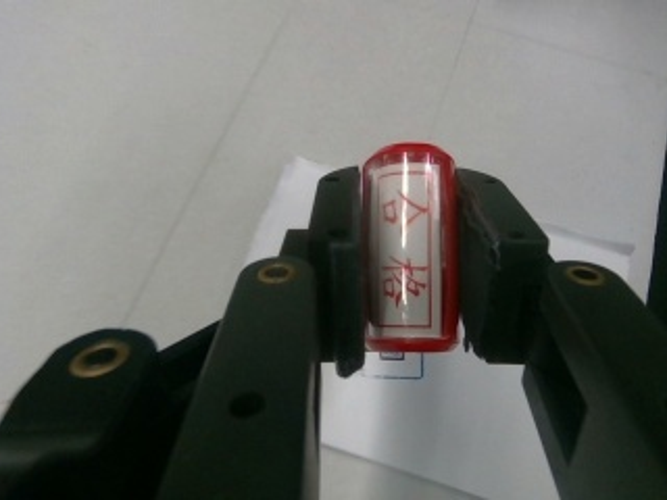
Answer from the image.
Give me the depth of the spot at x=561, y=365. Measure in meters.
0.074 meters
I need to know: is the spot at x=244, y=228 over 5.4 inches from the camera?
yes
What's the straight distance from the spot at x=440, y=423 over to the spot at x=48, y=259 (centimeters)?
17.5 centimeters
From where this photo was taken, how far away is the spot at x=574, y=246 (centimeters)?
18.5 centimeters
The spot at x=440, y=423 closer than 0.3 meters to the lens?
yes
